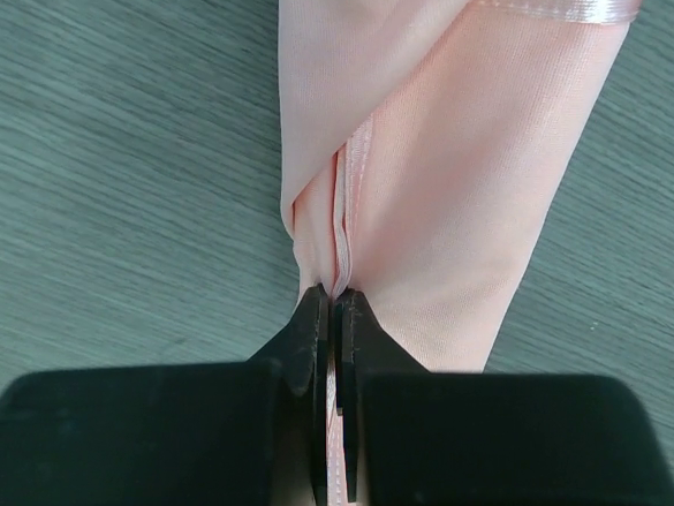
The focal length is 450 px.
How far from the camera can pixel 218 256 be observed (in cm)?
15.4

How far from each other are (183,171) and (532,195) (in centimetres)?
10.3

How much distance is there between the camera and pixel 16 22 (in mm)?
125

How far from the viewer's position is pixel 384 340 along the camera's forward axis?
3.88 inches

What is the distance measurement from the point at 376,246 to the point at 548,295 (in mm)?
70

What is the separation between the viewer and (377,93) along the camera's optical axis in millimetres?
113

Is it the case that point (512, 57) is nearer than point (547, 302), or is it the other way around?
point (512, 57)

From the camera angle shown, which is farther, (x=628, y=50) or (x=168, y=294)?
(x=168, y=294)

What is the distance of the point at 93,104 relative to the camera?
13.4 centimetres

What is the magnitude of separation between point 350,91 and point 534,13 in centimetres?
4.6

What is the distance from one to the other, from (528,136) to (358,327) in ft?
0.209

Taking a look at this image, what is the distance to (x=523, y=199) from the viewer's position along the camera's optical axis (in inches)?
4.69

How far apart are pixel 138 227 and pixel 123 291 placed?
1.05 inches

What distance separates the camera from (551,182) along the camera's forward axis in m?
0.122

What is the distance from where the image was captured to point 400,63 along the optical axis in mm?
109

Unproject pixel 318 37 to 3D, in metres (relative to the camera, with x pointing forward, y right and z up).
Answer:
(0.111, -0.005, 0.053)

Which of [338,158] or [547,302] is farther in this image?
[547,302]

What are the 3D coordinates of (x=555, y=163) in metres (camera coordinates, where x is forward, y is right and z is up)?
(0.119, 0.059, 0.024)

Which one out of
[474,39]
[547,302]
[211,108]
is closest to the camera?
[474,39]

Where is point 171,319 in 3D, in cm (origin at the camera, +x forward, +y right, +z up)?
(16.7, -6.1, -2.5)

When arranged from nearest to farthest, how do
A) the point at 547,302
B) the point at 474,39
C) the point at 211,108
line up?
the point at 474,39
the point at 211,108
the point at 547,302

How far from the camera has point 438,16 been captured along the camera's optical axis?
101 millimetres

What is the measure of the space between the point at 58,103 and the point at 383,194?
100 mm
